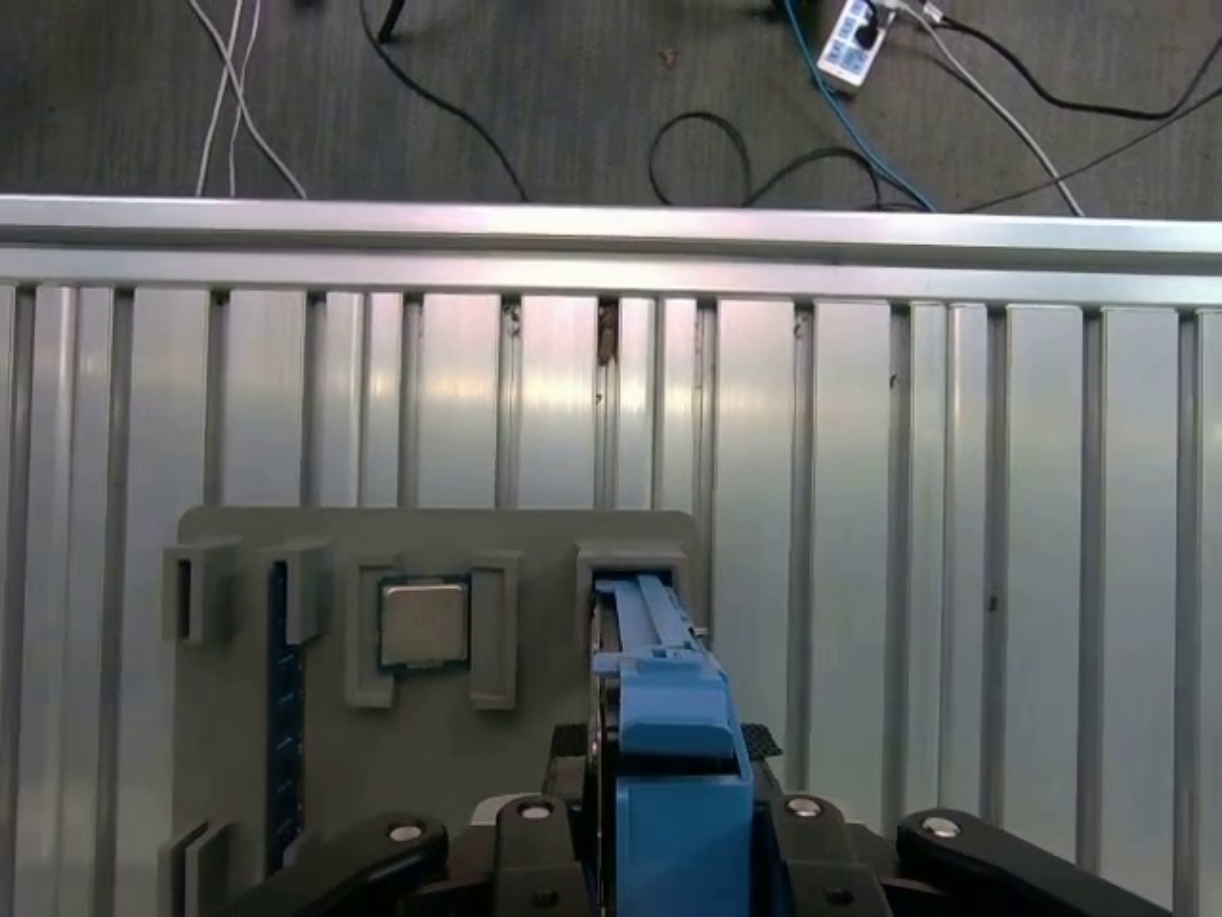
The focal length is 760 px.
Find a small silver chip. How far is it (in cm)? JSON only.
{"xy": [422, 612], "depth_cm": 28.7}
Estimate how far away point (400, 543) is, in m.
0.30
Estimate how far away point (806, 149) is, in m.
1.16
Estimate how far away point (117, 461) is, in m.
0.31
